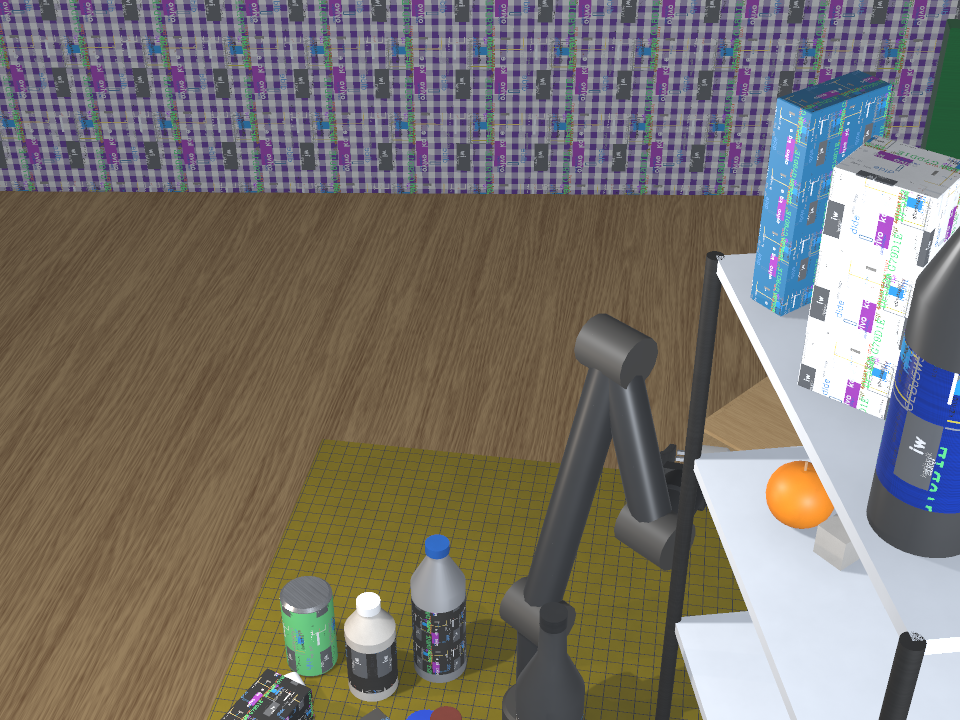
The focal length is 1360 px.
How far off is the bottle seen at (438, 614) from whoever took this picture?
A) 1.67 metres
B) 0.83 metres
A
The block seen at (834, 543) — depth?
A) 1.91 metres
B) 0.79 metres
C) 1.23 metres
C
depth check: the box seen at (804, 179) vs the can seen at (309, 625), which is farther
A) the box
B) the can
B
